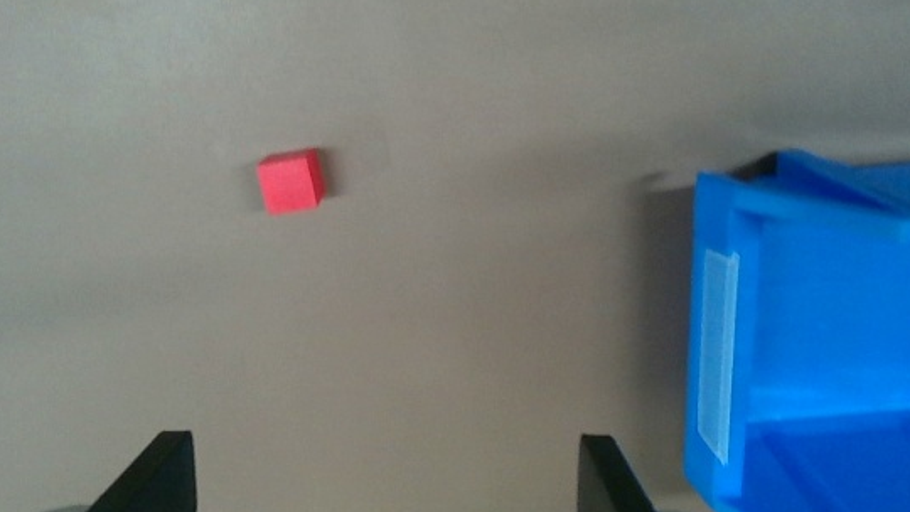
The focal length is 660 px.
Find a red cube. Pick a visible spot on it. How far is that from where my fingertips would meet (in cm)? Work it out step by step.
Where the fingertips would meet: pixel (385, 476), depth ≈ 16.4 cm
Red cube: pixel (292, 181), depth ≈ 44.1 cm
Ahead = object depth − fingertip depth = 44.1 − 16.4 = 27.7 cm
Right of the fingertips ≈ -8.0 cm
Down from the fingertips ≈ -9.5 cm
Distance = √(ahead² + right² + down²) = √(27.7² + (-8.0)² + (-9.5)²) = 30.4 cm
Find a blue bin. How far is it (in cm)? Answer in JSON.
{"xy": [823, 440], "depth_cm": 51.2}
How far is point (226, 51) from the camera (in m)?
0.444
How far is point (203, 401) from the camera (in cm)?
53.3
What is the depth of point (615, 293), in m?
0.492
